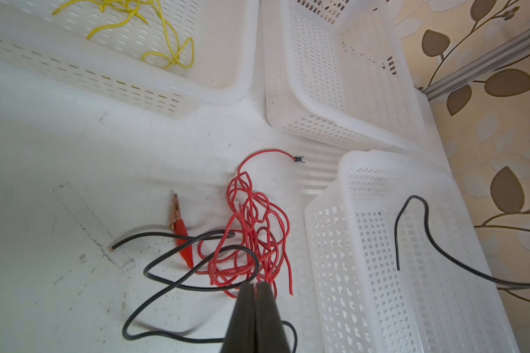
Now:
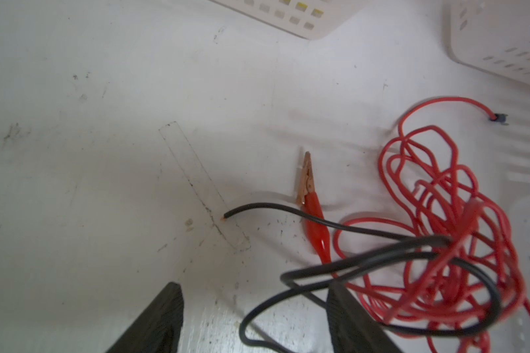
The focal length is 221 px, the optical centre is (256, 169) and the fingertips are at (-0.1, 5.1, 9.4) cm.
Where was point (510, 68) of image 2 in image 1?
[298, 132]
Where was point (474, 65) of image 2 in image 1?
[282, 129]
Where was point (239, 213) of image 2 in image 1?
[125, 243]
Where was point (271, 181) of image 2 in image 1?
[150, 216]
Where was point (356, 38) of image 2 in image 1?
[209, 115]
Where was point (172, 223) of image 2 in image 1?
[67, 259]
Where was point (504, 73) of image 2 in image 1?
[297, 134]
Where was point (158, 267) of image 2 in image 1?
[56, 295]
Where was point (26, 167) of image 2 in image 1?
out of view
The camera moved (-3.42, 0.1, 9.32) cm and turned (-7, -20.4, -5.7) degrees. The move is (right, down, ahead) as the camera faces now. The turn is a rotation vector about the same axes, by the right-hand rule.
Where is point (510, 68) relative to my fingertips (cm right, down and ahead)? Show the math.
Match in image 1: (298, 132)
Lens distortion: small
Corrected for the turn = (298, 132) rotated by (7, 20.4, 5.7) degrees = (398, 105)
Parallax in x = 398 - 510 = -112 px
Pixels from centre = 398 - 256 = 142 px
Depth = (focal length * move right - pixels from centre * move ahead) / parallax = (221 * (-3.42) - 142 * 9.32) / (-112) = (-755.82 - 1323.44) / (-112) = -2079.26 / (-112) = 18.6 cm
Right of the camera ~ 21.5 cm
Down from the camera ~ -8.0 cm
From the fingertips = (right, down, depth) - fingertips = (21.5, -8.0, 18.6) - (-0.1, 5.1, 9.4) = (21.6, -13.1, 9.2) cm
If I closed now, would that point be between the fingertips? no
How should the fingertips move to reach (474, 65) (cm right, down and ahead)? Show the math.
Match in image 1: (282, 129)
Lens distortion: small
Corrected for the turn = (282, 129) rotated by (7, 20.4, 5.7) degrees = (378, 101)
Parallax in x = 378 - 474 = -96 px
Pixels from centre = 378 - 256 = 122 px
Depth = (focal length * move right - pixels from centre * move ahead) / parallax = (221 * (-3.42) - 122 * 9.32) / (-96) = (-755.82 - 1137.04) / (-96) = -1892.86 / (-96) = 19.7 cm
Right of the camera ~ 19.6 cm
Down from the camera ~ -8.8 cm
From the fingertips = (right, down, depth) - fingertips = (19.6, -8.8, 19.7) - (-0.1, 5.1, 9.4) = (19.7, -13.9, 10.3) cm
If I closed now, would that point be between the fingertips? no
